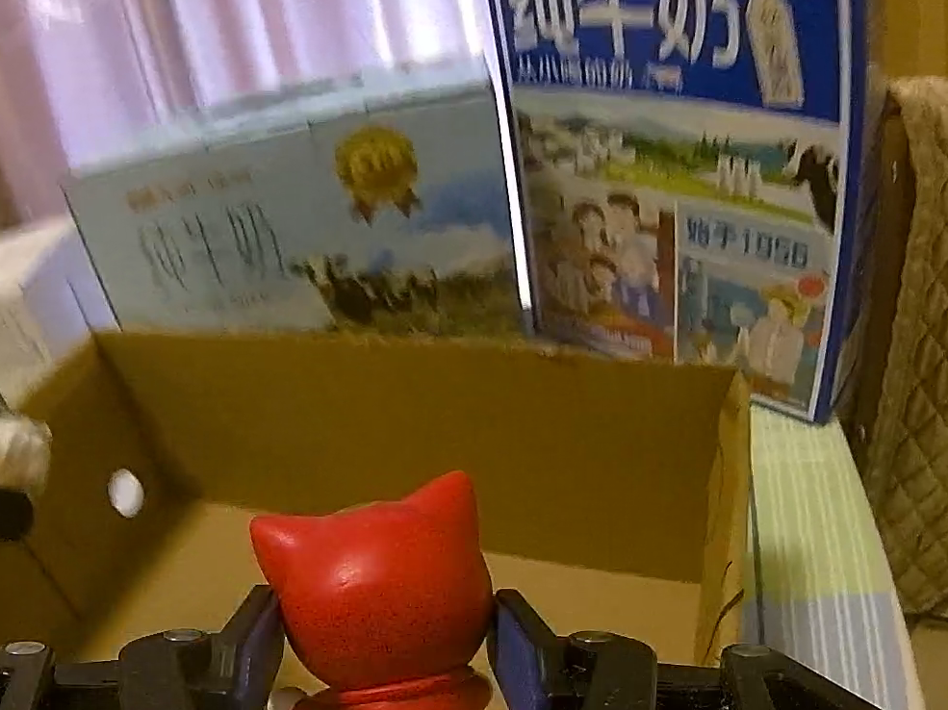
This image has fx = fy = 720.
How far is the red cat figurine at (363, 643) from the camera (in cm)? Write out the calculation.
Actual size ≈ 3.5 cm
Opposite edges: (296, 652), (486, 629)
Apparent size = √((486 − 296)² + (652 − 629)²) = 191 px
Depth = focal length × actual size ÷ apparent size = 720 × 3.5 ÷ 191 = 13.2 cm
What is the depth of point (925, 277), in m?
0.39
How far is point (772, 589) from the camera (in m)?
0.31
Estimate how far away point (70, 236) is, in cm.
53.7
